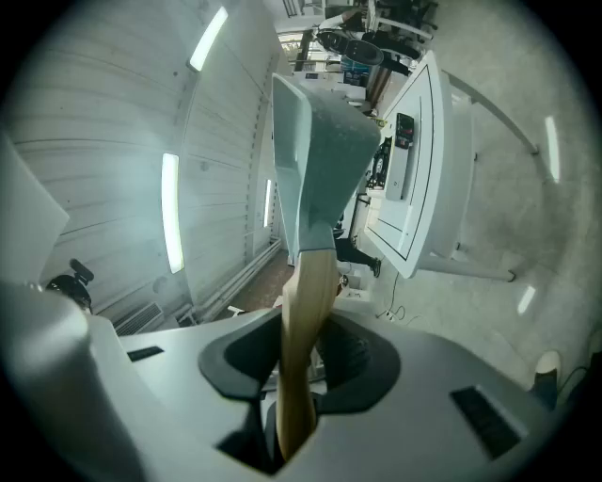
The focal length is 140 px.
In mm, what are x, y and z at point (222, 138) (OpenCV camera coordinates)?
(-1342, -1696, 1898)

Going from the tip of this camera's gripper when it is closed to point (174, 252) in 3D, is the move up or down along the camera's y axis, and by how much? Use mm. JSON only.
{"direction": "down", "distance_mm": 86}

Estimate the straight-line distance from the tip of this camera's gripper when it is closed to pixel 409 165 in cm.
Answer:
60.2

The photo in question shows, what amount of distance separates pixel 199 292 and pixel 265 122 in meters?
3.907

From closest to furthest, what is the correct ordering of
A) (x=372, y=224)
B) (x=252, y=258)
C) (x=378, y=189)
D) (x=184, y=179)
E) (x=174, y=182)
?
(x=378, y=189)
(x=372, y=224)
(x=174, y=182)
(x=184, y=179)
(x=252, y=258)

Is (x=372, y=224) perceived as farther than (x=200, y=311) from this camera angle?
No

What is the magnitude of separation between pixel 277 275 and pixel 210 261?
6.142 feet

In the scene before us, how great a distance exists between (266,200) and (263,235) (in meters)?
1.264

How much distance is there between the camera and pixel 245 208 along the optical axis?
3.243 m

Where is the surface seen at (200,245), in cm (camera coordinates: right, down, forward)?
(-163.5, 8.9, 199.8)

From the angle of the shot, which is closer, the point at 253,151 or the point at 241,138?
the point at 241,138

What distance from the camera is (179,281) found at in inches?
64.02

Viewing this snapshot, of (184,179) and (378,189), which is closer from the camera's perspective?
(378,189)

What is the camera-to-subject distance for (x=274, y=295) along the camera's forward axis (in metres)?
2.970

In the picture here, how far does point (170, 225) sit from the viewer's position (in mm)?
1115

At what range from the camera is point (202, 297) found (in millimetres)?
2117

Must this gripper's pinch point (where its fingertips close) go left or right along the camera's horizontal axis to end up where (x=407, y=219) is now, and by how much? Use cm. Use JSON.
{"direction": "right", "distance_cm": 37.0}

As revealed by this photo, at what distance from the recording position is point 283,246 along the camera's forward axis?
5.265 m

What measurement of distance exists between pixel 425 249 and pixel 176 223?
1.873 meters

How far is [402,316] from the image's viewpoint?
1167 millimetres

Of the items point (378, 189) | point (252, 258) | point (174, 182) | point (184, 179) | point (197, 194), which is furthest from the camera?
point (252, 258)

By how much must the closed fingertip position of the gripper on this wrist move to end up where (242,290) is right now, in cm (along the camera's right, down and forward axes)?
(-133.6, 108.2, 282.1)

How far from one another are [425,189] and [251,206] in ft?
11.258

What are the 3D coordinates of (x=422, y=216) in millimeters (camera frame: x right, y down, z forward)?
(354, -67, 340)

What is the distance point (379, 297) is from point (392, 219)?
1774mm

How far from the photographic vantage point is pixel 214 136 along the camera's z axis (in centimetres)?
172.3

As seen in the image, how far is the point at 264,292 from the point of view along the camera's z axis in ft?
9.852
